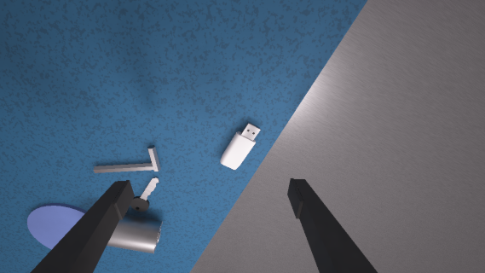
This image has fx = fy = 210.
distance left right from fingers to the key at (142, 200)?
75 millimetres to the left
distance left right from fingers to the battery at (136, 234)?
77 millimetres to the left
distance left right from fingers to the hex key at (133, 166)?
74 millimetres to the left
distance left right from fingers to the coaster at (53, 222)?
181 millimetres to the left
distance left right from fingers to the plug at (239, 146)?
23 millimetres to the right
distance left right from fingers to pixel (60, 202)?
166 millimetres to the left
